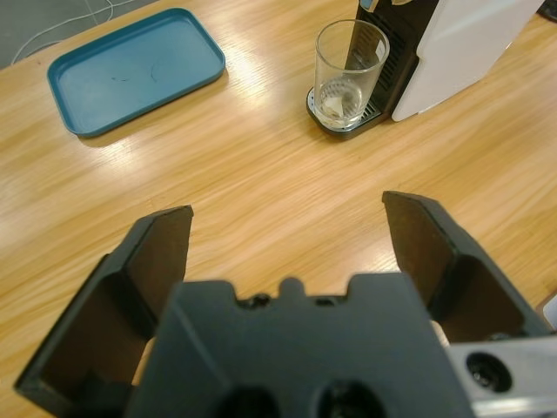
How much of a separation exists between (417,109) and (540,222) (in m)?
0.207

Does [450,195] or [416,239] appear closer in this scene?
[416,239]

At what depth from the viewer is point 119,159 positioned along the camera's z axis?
33.7 centimetres

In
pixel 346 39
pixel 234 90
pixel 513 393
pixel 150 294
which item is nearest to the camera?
pixel 513 393

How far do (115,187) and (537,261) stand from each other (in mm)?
516

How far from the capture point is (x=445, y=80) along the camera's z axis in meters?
0.316

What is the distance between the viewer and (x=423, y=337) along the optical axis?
46 millimetres

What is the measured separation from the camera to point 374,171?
0.332 m

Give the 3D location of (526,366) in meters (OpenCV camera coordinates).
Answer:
(0.044, 0.025, 0.045)

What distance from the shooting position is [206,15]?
16.61 inches

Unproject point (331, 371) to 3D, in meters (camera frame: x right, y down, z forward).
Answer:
(0.008, 0.024, 0.042)

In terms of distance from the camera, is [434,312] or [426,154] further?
[426,154]

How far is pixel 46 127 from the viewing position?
0.352 metres

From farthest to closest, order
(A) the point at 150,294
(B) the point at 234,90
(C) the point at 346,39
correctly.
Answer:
(B) the point at 234,90 → (C) the point at 346,39 → (A) the point at 150,294

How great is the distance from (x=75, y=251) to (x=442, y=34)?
44.5cm

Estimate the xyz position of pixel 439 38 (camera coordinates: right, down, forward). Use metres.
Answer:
(0.144, -0.174, 0.237)

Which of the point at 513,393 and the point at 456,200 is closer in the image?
the point at 513,393

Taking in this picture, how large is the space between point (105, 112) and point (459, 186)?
19.05 inches

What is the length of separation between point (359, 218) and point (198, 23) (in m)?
0.389

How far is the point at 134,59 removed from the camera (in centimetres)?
38.8

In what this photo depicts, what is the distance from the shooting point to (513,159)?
1.106 feet

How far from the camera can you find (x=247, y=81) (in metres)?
0.379

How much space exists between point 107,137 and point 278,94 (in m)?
0.242
